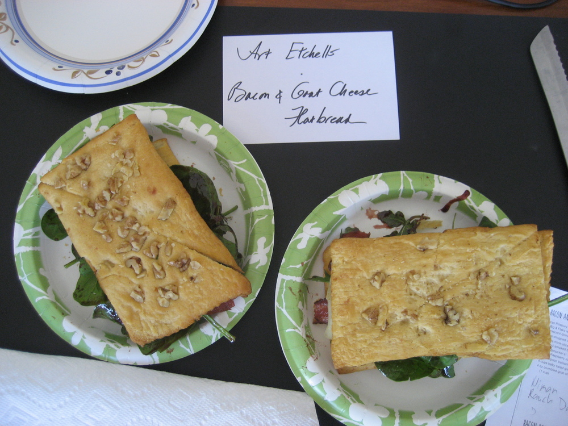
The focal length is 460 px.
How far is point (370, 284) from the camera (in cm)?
28.5
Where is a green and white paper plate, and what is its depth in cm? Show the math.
Position in the image: (188, 150)
Edges: (36, 309), (247, 152)
Size in the image = √((247 − 36)² + (309 − 152)²) = 263 px
Real size ≈ 18.5 cm
Distance from the camera = focal length × real size / size in the image = 460 × 18.5 / 263 = 32.4 cm
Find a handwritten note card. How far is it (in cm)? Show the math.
Position in the image: (309, 88)
Edges: (222, 88), (395, 88)
Size in the image = 395 − 222 = 173 px
Real size ≈ 13.3 cm
Distance from the camera = focal length × real size / size in the image = 460 × 13.3 / 173 = 35.4 cm
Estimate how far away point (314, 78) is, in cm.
35.8
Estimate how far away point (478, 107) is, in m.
0.359
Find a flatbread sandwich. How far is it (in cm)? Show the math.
Position in the image: (141, 233)
Edges: (83, 146), (199, 317)
Size in the image = √((199 − 83)² + (317 − 146)²) = 207 px
Real size ≈ 13.3 cm
Distance from the camera = focal length × real size / size in the image = 460 × 13.3 / 207 = 29.6 cm
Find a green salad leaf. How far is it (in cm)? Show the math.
Position in the image: (208, 205)
Edges: (180, 164), (241, 265)
Size in the image = √((241 − 180)² + (265 − 164)²) = 118 px
Real size ≈ 8.4 cm
Distance from the camera = focal length × real size / size in the image = 460 × 8.4 / 118 = 32.7 cm
